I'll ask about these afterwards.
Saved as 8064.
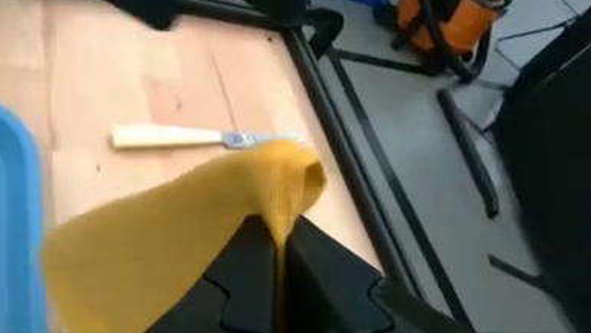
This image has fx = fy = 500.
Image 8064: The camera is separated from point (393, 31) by 2.77 meters.
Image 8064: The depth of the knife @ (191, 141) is 0.46 meters.
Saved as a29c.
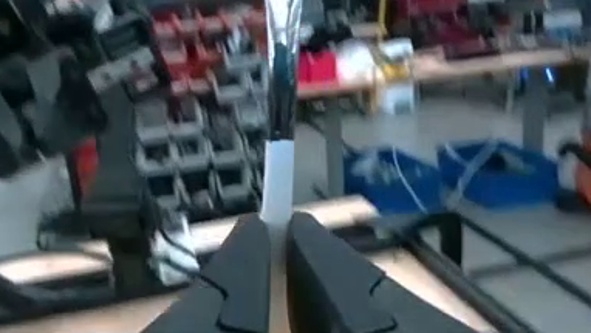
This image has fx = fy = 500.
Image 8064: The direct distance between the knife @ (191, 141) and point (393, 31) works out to 2.50 meters.
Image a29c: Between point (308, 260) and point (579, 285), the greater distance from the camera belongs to point (579, 285).
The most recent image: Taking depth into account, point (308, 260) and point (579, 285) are 2.30 meters apart.
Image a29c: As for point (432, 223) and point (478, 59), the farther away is point (478, 59).
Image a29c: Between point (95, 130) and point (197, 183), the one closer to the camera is point (95, 130).
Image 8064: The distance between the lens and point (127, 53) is 0.49 meters.
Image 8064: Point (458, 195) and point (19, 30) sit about 2.00 meters from each other.
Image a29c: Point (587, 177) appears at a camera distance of 2.55 meters.
